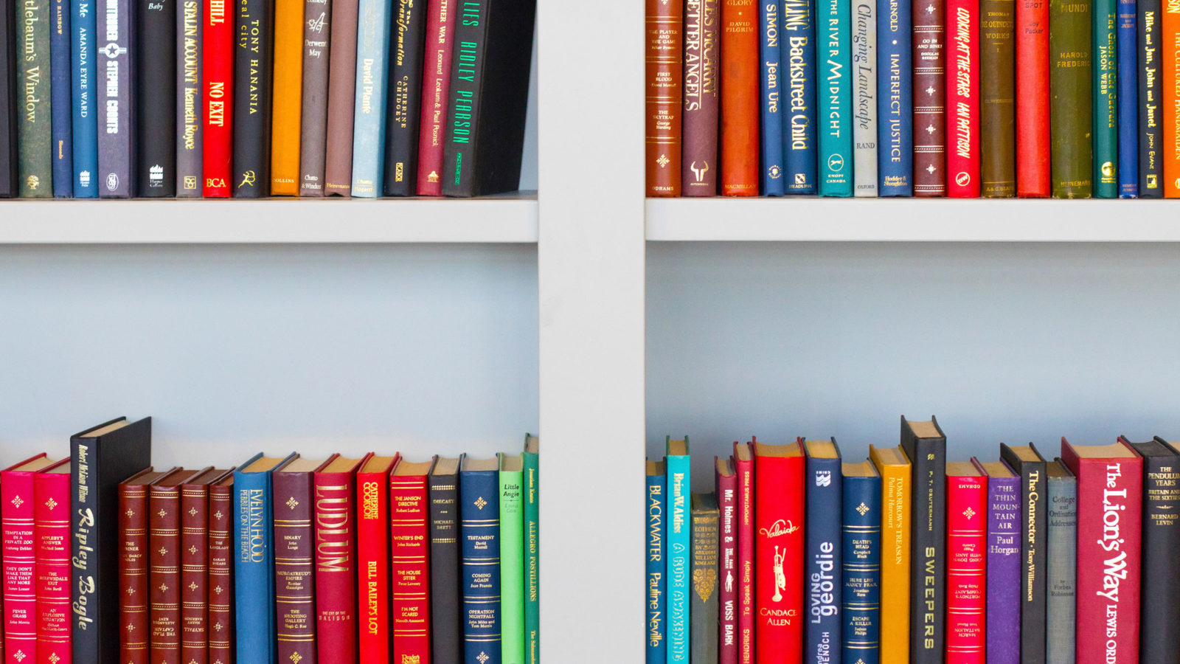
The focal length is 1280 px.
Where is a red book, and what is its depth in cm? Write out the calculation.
Location: (411, 561)
Edge pixels: (404, 460), (413, 660)
Apparent size = sqrt((413 - 404)**2 + (660 - 460)**2) = 200 px
Real size ~ 15.0 cm
Distance = focal length * real size / apparent size = 1280 * 15.0 / 200 = 96.0 cm
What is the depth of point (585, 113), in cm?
84.9
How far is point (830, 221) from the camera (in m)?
0.872
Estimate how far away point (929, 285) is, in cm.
106.1
